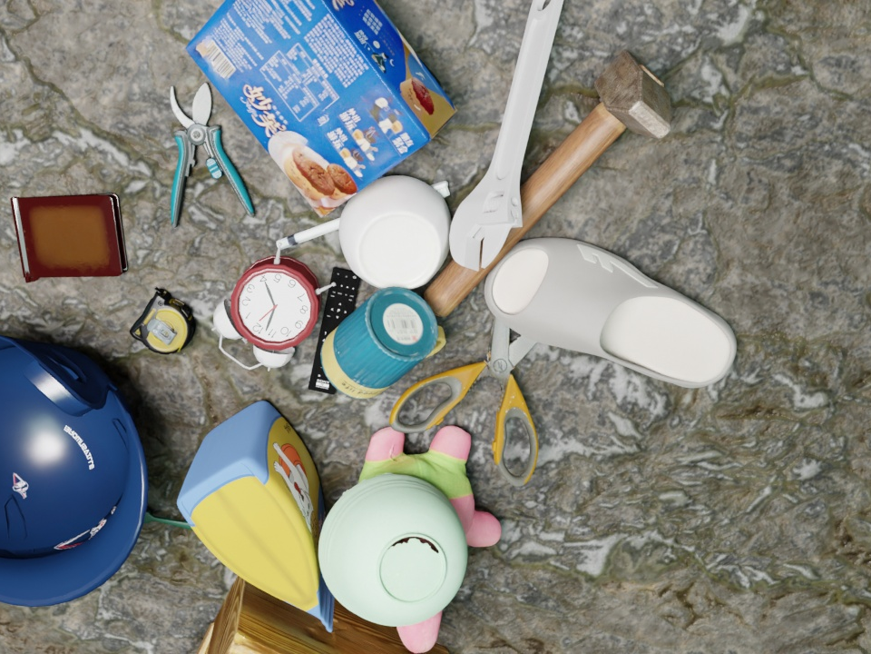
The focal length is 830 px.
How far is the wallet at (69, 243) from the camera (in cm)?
88.2
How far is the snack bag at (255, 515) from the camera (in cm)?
88.2
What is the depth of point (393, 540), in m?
0.766
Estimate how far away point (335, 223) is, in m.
0.848
